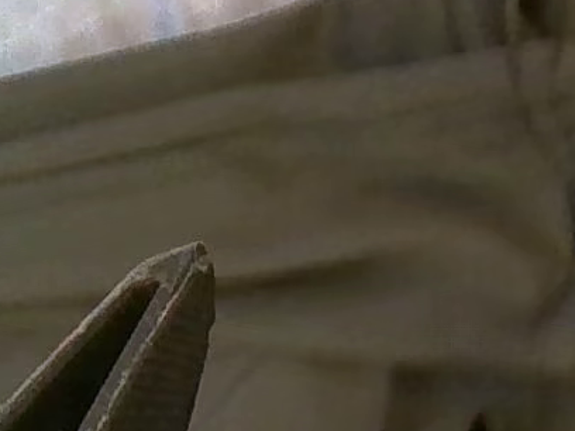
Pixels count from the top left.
Prompt: Under 40 cm from the camera, the surface at x=509, y=152?
(A) No (B) Yes
Response: (B) Yes

Prompt: How much distance separates the camera from the surface at x=389, y=128?
(A) 17.8 cm (B) 10.5 cm
Response: (A) 17.8 cm

Prompt: Measure how far the surface at x=389, y=128 and the surface at x=527, y=251 are from each other.
(A) 14.0 cm (B) 7.1 cm (C) 1.8 cm (D) 3.6 cm
Response: (D) 3.6 cm

Prompt: how far away is the surface at x=510, y=27 from the camera in this shot
(A) 17.2 cm (B) 11.3 cm
Response: (A) 17.2 cm

